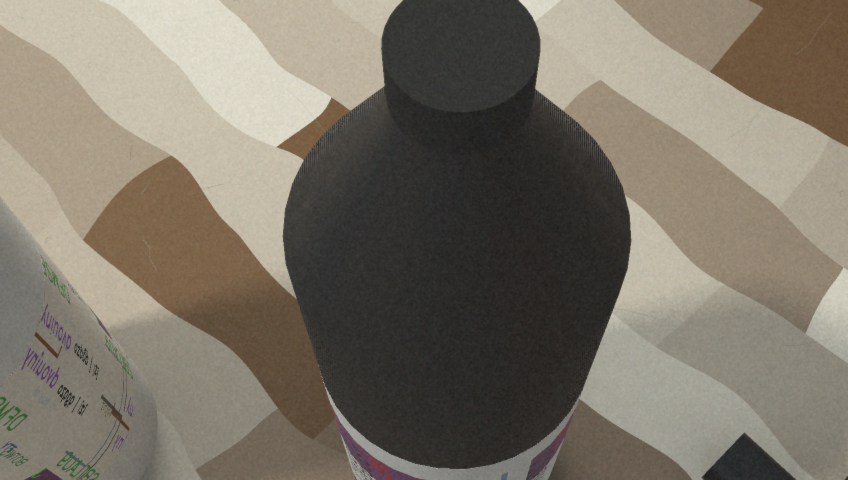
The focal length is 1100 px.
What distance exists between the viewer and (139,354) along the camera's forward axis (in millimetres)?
510

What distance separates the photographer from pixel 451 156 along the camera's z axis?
21.5 cm

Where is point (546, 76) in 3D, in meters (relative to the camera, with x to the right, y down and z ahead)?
(0.064, -0.085, 0.571)

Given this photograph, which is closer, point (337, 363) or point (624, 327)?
point (337, 363)

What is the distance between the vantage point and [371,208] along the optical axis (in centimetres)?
23.7

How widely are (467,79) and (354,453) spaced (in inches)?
8.13

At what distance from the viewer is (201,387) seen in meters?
0.50

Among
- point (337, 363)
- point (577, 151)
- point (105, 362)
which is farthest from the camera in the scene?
point (105, 362)

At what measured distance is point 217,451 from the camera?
49.0cm

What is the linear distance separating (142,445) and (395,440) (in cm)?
20.0

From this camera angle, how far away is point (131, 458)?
0.47 m

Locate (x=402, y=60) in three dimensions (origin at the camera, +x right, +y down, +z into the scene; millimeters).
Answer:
(-4, -34, 205)

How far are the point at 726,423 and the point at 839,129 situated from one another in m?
0.17

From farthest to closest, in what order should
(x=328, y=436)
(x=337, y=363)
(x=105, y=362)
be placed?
(x=328, y=436) → (x=105, y=362) → (x=337, y=363)

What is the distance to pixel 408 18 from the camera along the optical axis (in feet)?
0.69

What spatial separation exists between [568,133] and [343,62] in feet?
1.12

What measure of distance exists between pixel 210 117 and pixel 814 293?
0.31m

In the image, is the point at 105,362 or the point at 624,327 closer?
the point at 105,362

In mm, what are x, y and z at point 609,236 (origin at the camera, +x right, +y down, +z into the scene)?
(44, -1, 262)

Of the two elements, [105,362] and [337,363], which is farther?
[105,362]

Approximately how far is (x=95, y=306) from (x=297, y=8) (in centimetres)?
19.3

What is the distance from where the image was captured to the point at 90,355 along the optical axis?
15.79 inches

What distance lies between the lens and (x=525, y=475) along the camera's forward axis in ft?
1.21
